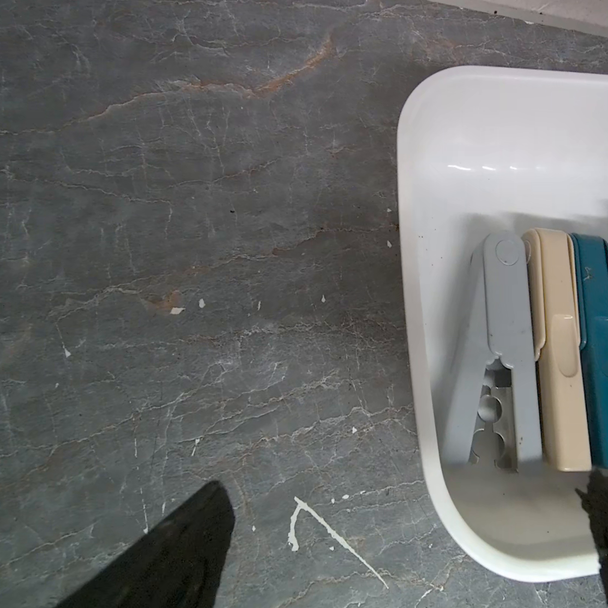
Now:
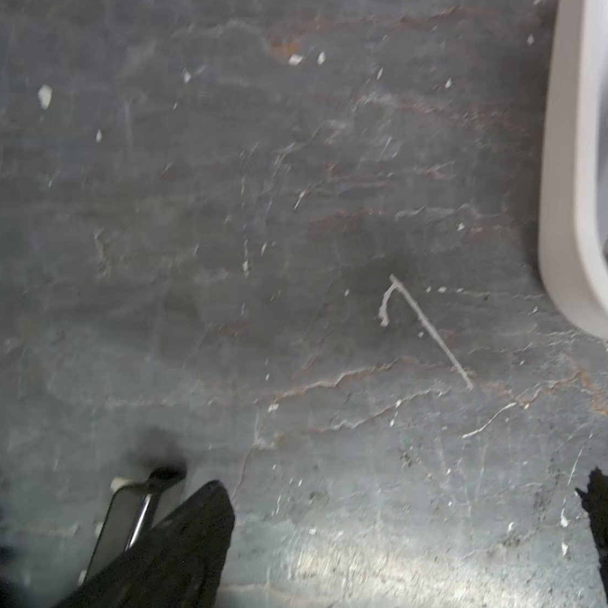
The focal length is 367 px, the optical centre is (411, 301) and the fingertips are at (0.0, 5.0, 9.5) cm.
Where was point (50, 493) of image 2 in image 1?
out of view
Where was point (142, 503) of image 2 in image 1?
out of view
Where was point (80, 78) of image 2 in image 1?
out of view
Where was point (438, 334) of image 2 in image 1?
[348, 543]
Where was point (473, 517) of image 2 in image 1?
out of view
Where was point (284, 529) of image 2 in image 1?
out of view
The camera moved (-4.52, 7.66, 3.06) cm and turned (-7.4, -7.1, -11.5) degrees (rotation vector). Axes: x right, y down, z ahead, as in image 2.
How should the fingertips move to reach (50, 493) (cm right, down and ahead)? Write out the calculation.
Same point in image 1: out of view, so can't triangulate
Depth by eye ≈ 17.1 cm
Right of the camera ≈ -16.9 cm
Down from the camera ≈ 8.5 cm
From the fingertips = (right, down, depth) − fingertips = (-16.9, 8.5, 17.1) − (0.0, 5.0, 9.5) = (-16.9, 3.5, 7.6) cm
If I closed now, would that point be between the fingertips? no
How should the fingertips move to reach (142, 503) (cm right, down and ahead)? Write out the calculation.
Same point in image 1: out of view, so can't triangulate
Depth by eye ≈ 15.1 cm
Right of the camera ≈ -11.1 cm
Down from the camera ≈ 7.8 cm
From the fingertips = (right, down, depth) − fingertips = (-11.1, 7.8, 15.1) − (0.0, 5.0, 9.5) = (-11.1, 2.8, 5.6) cm
If I closed now, would that point be between the fingertips? no
